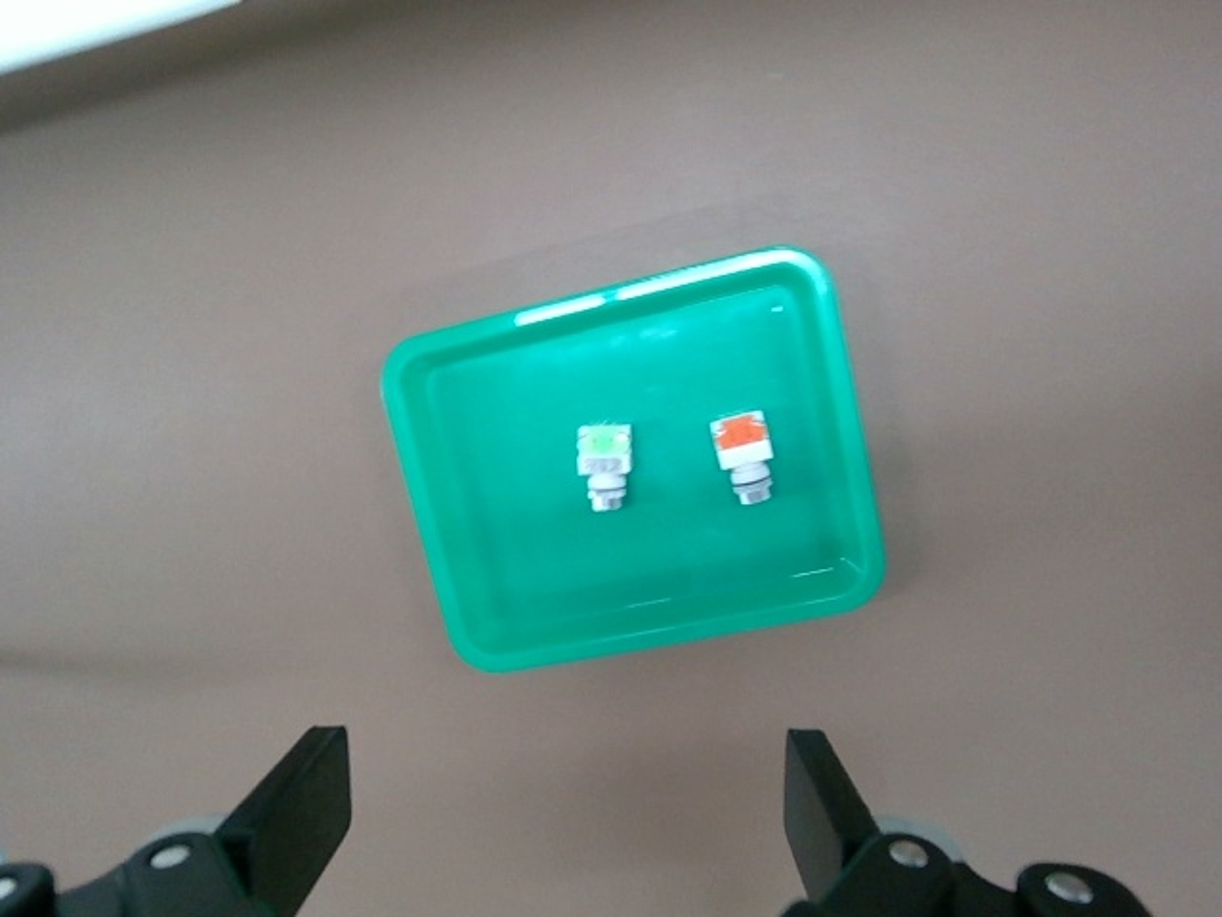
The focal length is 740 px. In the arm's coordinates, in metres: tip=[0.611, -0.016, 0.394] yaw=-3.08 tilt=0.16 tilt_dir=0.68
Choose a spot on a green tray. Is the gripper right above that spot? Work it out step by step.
Green tray: at (545, 581)
Spot straight below the gripper: (671, 453)
Gap right in the picture ~ -0.099 m
Gap up in the picture ~ -0.100 m
Picture right, in the arm's axes = (cos(yaw), sin(yaw)) = (cos(-3.08), sin(-3.08)) = (-0.998, -0.062)
Picture up, in the arm's axes = (-sin(yaw), cos(yaw)) = (0.062, -0.998)
Move = gap right * picture right + gap up * picture up = -0.099 * (-0.998, -0.062) + (-0.100) * (0.062, -0.998) = (0.093, 0.106) m
Target = tip + move = (0.611, -0.016) + (0.093, 0.106) = (0.704, 0.090) m
Distance to move = sqrt(0.093**2 + 0.106**2) = 0.141 m
Lined up (within 0.02 m)? 0.141 >= 0.02, so no
